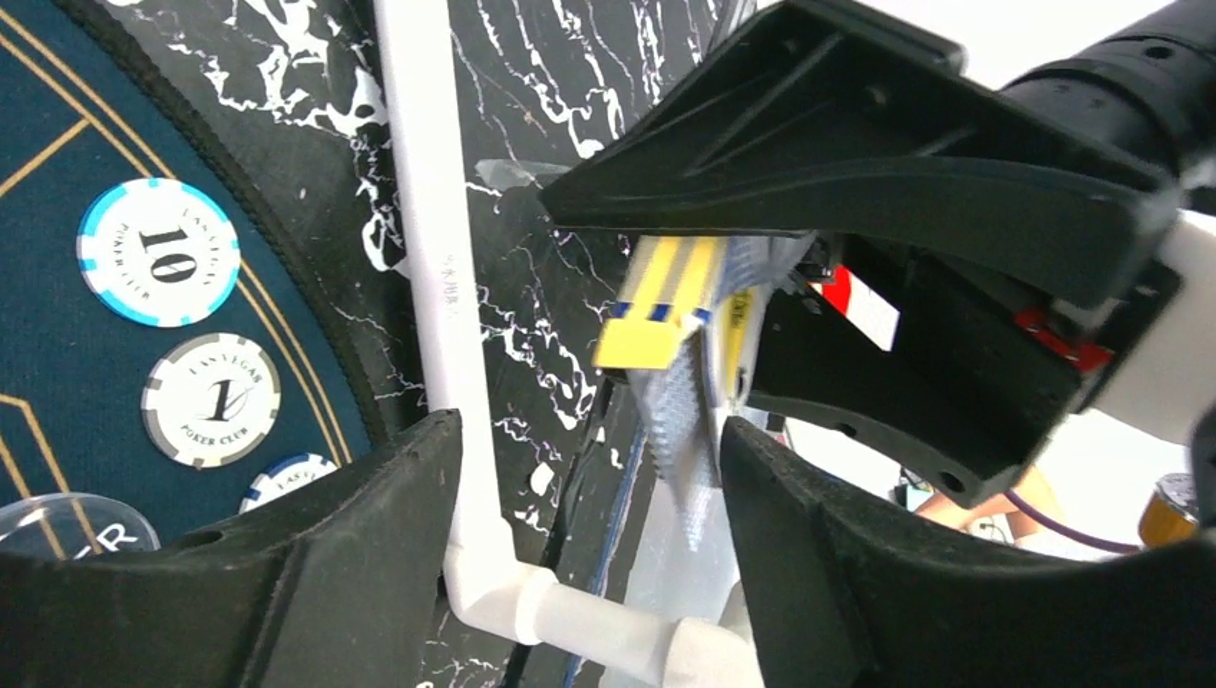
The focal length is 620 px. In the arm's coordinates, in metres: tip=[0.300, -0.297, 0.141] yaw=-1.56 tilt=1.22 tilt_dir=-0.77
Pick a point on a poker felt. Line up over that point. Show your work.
Poker felt: at (91, 136)
Where the gripper would land: (586, 423)
Gap right in the picture ≈ -0.044 m
Gap up in the picture ≈ 0.068 m
Picture right, in the arm's axes = (cos(yaw), sin(yaw)) = (cos(-1.56), sin(-1.56)) = (0.011, -1.000)
Picture up, in the arm's axes = (-sin(yaw), cos(yaw)) = (1.000, 0.011)
Move = gap right × picture right + gap up × picture up = -0.044 × (0.011, -1.000) + 0.068 × (1.000, 0.011) = (0.068, 0.045) m
Target = tip + move = (0.300, -0.297) + (0.068, 0.045) = (0.368, -0.252) m
Length of the move = √(0.068² + 0.045²) = 0.082 m
Lined up to begin with (within 0.02 m)? 0.082 ≥ 0.02, so no
